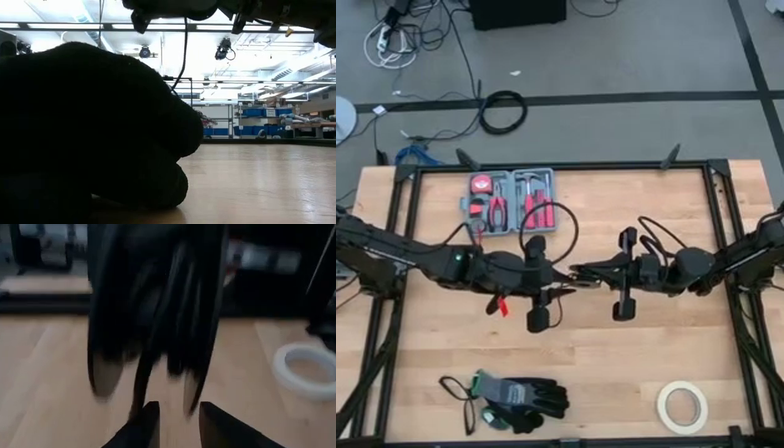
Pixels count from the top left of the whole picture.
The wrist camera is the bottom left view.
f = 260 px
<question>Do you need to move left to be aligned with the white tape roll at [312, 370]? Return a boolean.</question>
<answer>False</answer>
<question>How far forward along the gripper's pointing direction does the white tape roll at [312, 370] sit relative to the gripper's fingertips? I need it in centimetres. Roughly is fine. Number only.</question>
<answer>31</answer>
